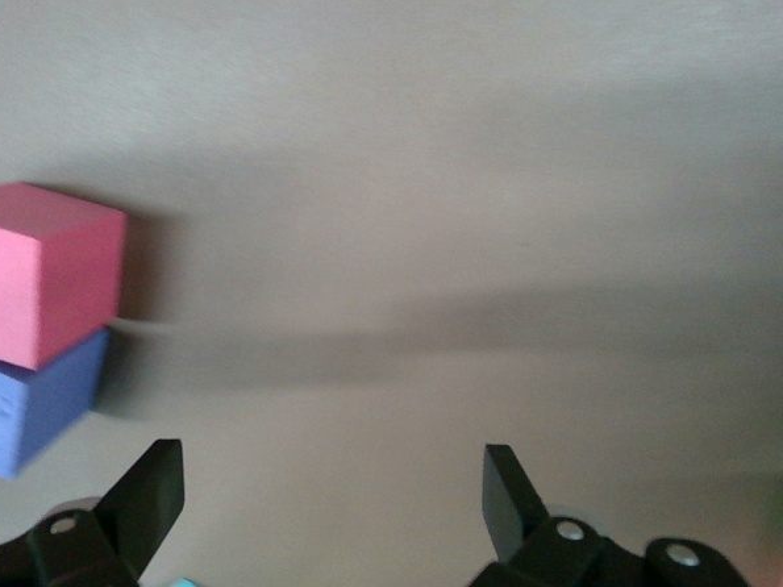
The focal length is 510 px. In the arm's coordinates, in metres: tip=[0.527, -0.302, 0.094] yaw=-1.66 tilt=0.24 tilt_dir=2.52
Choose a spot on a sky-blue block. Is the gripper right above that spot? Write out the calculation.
Sky-blue block: at (3, 409)
Spot straight below the gripper: (369, 342)
Error right in the picture ≈ -0.159 m
Error up in the picture ≈ -0.012 m
Picture right, in the arm's axes = (cos(yaw), sin(yaw)) = (cos(-1.66), sin(-1.66)) = (-0.089, -0.996)
Picture up, in the arm's axes = (-sin(yaw), cos(yaw)) = (0.996, -0.089)
Move = error right × picture right + error up × picture up = -0.159 × (-0.089, -0.996) + (-0.012) × (0.996, -0.089) = (0.002, 0.159) m
Target = tip + move = (0.527, -0.302) + (0.002, 0.159) = (0.529, -0.143) m
Distance to move = √(0.002² + 0.159²) = 0.159 m
Lined up (within 0.02 m)? 0.159 ≥ 0.02, so no
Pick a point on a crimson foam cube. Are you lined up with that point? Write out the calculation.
Crimson foam cube: at (29, 254)
Spot straight below the gripper: (369, 342)
Error right in the picture ≈ -0.128 m
Error up in the picture ≈ 0.060 m
Picture right, in the arm's axes = (cos(yaw), sin(yaw)) = (cos(-1.66), sin(-1.66)) = (-0.089, -0.996)
Picture up, in the arm's axes = (-sin(yaw), cos(yaw)) = (0.996, -0.089)
Move = error right × picture right + error up × picture up = -0.128 × (-0.089, -0.996) + 0.060 × (0.996, -0.089) = (0.071, 0.122) m
Target = tip + move = (0.527, -0.302) + (0.071, 0.122) = (0.598, -0.180) m
Distance to move = √(0.071² + 0.122²) = 0.141 m
Lined up (within 0.02 m)? 0.141 ≥ 0.02, so no
